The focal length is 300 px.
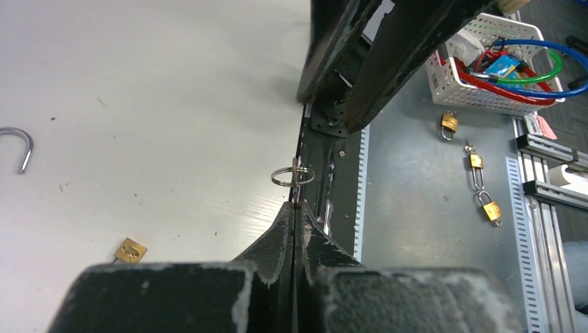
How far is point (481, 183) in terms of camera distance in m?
0.604

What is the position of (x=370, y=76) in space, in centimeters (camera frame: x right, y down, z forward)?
(2.9, -3.4, 11.3)

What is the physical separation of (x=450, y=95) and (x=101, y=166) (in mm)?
636

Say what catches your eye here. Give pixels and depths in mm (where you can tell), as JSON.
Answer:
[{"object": "small silver key", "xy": [297, 191]}, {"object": "small brass padlock", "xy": [130, 250], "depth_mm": 388}]

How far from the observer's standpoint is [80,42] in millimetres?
473

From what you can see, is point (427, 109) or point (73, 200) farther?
point (427, 109)

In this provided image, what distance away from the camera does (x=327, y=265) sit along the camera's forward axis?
74 millimetres

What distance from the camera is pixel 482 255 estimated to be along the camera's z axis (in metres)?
0.547

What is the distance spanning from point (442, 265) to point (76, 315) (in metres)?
0.583

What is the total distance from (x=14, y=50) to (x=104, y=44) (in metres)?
0.113

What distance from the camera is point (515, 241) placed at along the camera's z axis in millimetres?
580

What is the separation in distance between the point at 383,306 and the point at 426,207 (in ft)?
1.875

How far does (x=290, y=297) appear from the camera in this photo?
6.1 centimetres

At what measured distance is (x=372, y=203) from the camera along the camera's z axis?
51.9 cm

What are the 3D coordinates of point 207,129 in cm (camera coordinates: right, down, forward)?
(-13.8, -6.0, 48.3)

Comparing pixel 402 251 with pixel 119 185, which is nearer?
pixel 119 185

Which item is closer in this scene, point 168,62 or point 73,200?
point 73,200

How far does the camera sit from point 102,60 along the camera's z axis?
47.3cm
